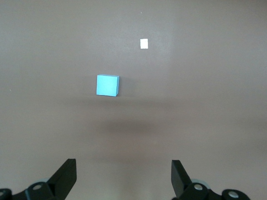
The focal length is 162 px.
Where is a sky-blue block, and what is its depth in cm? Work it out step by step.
Position in the image: (108, 85)
Edges: (96, 84), (118, 86)
Size in pixels = sqrt((118 - 96)**2 + (86 - 84)**2) = 22 px
Real size ~ 6.4 cm
Depth = focal length * real size / size in pixels = 162 * 6.4 / 22 = 47.1 cm
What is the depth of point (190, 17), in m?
0.503
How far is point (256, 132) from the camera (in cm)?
59.2
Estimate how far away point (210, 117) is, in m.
0.576
